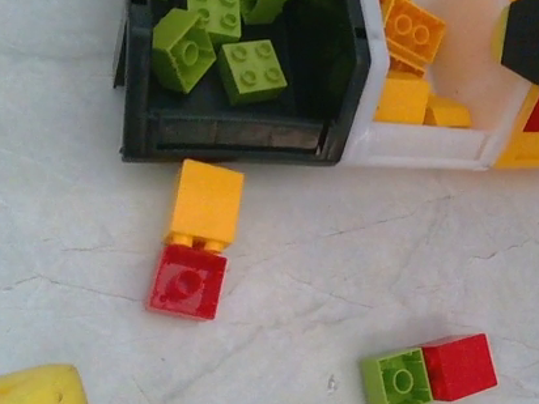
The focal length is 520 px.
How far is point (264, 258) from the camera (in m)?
0.297
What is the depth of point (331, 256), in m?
0.317
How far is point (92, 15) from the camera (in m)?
0.290
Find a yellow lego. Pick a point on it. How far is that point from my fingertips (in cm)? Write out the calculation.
Where the fingertips would meet: at (340, 390), depth ≈ 9.3 cm
Yellow lego: at (204, 203), depth ≈ 25.7 cm
Forward = object depth - fingertip depth = 25.7 - 9.3 = 16.4 cm
Right of the fingertips ≈ -6.7 cm
Down from the fingertips ≈ -3.2 cm
Straight-line distance = sqrt(forward^2 + right^2 + down^2) = sqrt(16.4^2 + (-6.7)^2 + (-3.2)^2) = 18.0 cm
